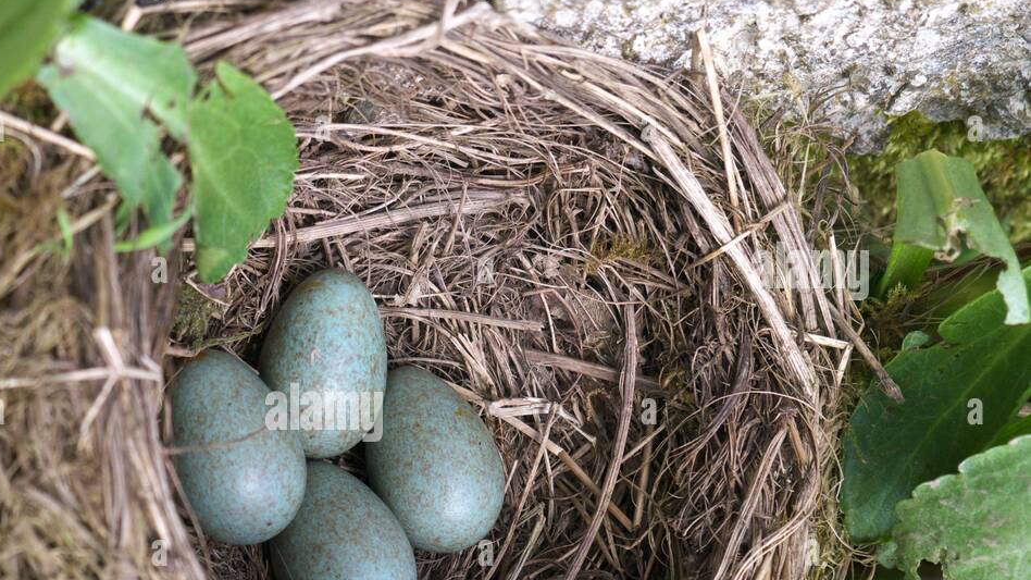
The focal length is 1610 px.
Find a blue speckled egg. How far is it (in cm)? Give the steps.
Location: (234, 451)
Endpoints: (201, 354), (262, 539)
Span in pixels = sqrt((262 - 201)**2 + (539 - 354)**2) = 195 px
Physical span ~ 2.9 cm
Distance = focal length * physical span / span in pixels = 1610 * 2.9 / 195 = 23.9 cm
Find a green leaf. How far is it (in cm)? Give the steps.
Location: (235, 170)
Endpoints: (224, 278), (244, 73)
Span in pixels = sqrt((244 - 224)**2 + (278 - 73)**2) = 206 px
Physical span ~ 2.7 cm
Distance = focal length * physical span / span in pixels = 1610 * 2.7 / 206 = 21.1 cm
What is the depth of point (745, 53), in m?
0.24
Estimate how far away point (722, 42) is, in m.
0.24
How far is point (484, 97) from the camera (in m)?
0.24
